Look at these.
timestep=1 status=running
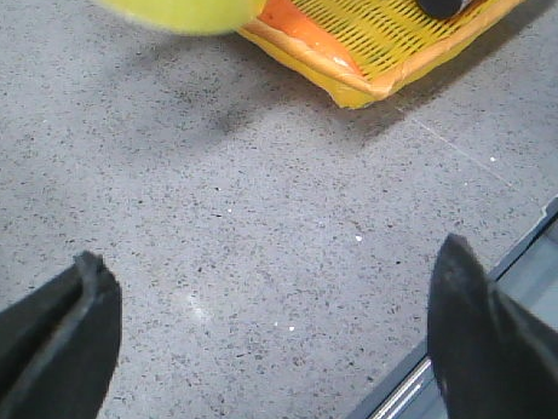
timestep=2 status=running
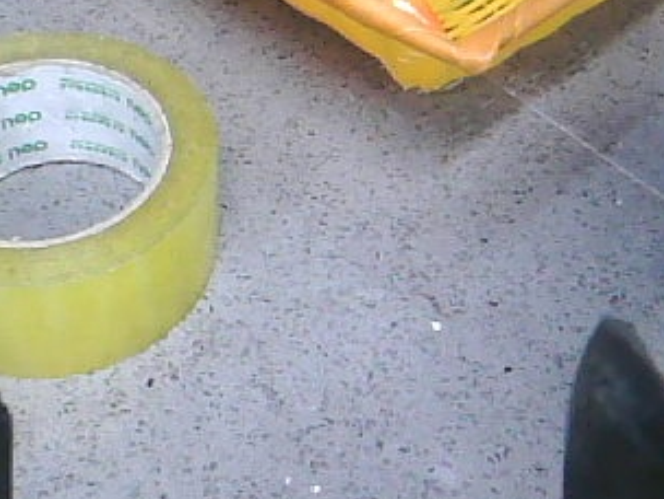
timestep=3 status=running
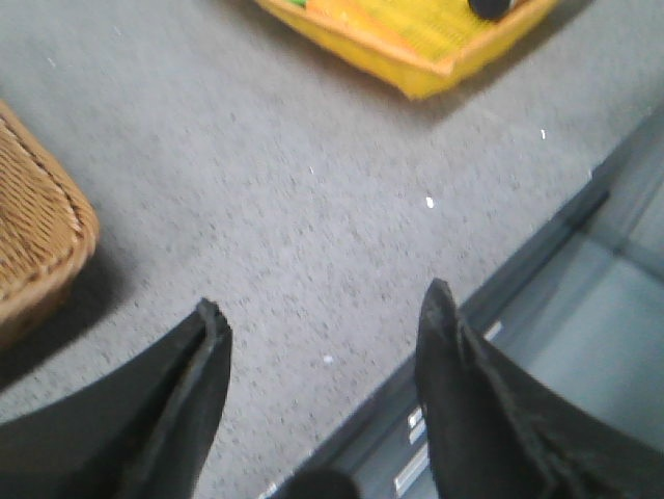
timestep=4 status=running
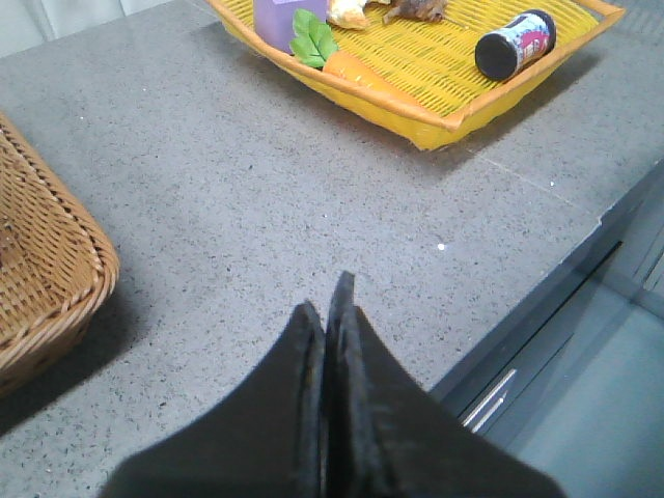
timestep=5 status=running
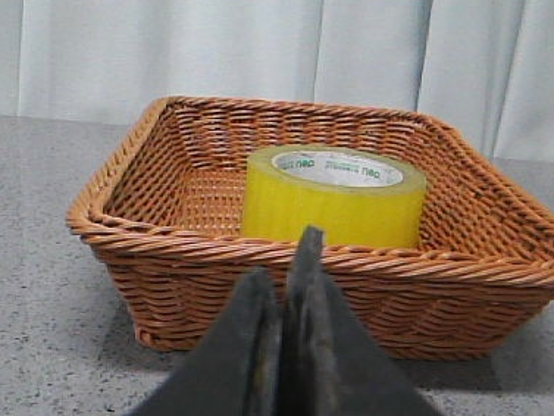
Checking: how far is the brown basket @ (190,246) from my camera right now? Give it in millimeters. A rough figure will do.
299
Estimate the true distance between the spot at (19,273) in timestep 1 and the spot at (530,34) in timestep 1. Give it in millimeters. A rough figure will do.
428
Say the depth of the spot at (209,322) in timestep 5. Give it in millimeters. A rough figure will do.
336
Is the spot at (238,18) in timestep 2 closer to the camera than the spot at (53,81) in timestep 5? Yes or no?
yes
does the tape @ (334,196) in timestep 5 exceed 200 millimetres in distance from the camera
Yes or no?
yes
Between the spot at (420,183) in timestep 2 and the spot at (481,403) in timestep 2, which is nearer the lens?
spot at (481,403) in timestep 2
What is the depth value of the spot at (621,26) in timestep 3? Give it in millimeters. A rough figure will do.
498
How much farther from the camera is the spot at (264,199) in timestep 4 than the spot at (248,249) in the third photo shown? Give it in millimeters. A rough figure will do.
73
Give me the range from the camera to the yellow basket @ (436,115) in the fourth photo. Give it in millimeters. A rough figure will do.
372
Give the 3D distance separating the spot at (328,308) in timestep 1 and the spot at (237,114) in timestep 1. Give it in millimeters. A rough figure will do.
161
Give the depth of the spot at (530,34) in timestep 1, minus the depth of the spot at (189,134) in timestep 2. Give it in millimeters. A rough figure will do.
148
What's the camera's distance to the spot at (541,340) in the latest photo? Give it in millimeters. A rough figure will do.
394
